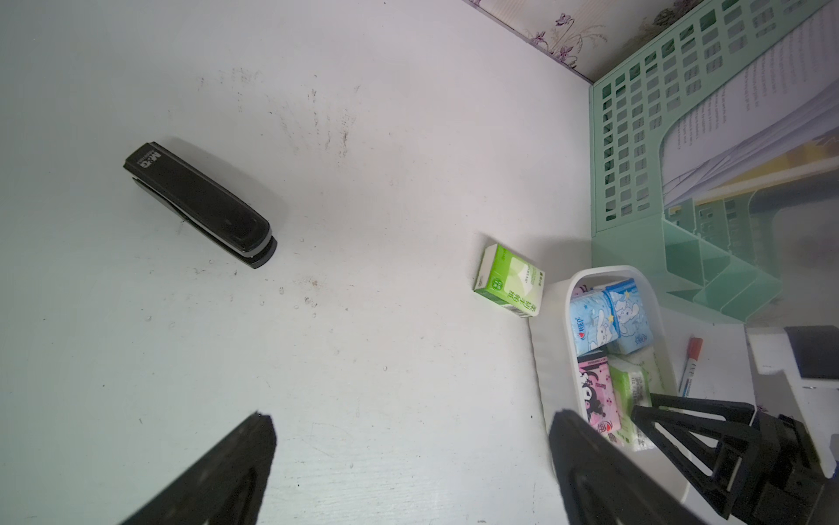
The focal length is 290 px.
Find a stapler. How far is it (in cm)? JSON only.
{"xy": [200, 209], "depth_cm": 20.4}
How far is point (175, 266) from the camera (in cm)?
22.6
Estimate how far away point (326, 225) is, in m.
0.28
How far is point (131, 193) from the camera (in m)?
0.22
